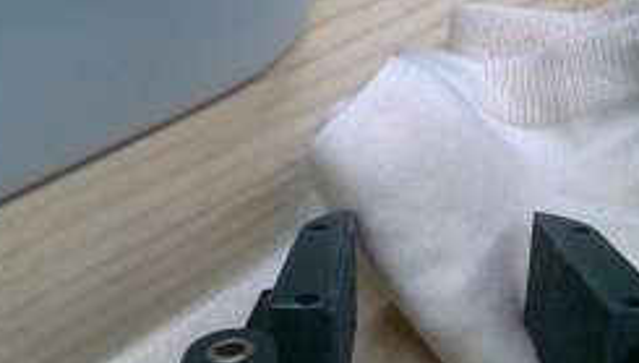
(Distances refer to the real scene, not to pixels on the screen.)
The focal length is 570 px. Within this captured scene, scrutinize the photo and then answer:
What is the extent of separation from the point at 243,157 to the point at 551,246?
80 mm

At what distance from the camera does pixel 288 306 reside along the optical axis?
6.9cm

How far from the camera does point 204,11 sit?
0.12 metres

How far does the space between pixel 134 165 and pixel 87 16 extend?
0.04m

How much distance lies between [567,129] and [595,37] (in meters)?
0.02

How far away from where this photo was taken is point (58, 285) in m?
0.12

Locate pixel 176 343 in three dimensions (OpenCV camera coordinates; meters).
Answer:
(-0.029, 0.033, 0.116)

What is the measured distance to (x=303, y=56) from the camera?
158 mm

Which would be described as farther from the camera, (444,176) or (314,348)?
(444,176)

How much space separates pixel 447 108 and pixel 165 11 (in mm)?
58

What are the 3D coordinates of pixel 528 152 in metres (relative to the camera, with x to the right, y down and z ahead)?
(0.041, -0.006, 0.108)

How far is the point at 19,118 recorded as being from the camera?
115mm

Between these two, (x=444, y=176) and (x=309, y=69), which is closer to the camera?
(x=444, y=176)

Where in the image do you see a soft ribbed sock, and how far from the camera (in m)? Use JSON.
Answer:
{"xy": [564, 176], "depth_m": 0.106}

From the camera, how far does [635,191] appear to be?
0.331ft

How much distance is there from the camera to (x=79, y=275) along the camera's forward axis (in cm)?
12.3

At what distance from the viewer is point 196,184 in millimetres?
136

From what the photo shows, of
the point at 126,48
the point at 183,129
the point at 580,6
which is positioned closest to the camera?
the point at 126,48
